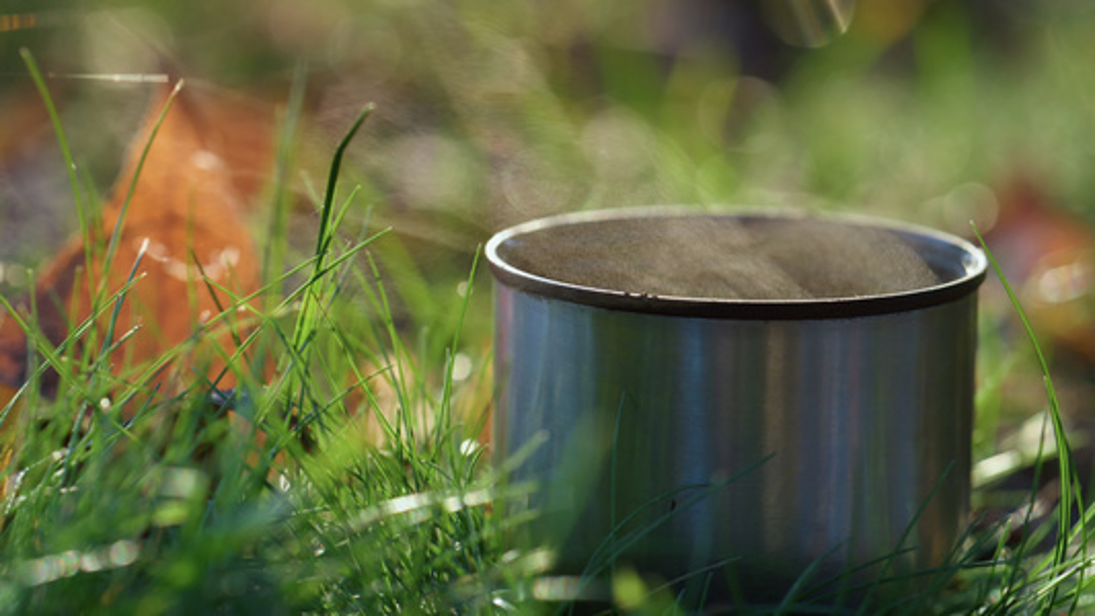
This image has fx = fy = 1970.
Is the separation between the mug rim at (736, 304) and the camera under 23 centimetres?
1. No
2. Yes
1. No
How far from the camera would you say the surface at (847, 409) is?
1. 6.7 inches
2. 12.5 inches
2. 12.5 inches
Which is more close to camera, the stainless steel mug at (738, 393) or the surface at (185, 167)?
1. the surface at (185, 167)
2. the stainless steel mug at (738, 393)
2. the stainless steel mug at (738, 393)
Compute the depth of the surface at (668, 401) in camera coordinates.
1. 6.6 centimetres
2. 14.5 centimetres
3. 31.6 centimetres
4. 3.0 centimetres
3. 31.6 centimetres
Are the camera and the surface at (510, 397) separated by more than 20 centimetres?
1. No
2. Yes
2. Yes
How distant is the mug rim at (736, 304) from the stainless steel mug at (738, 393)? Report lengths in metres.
0.015 metres.
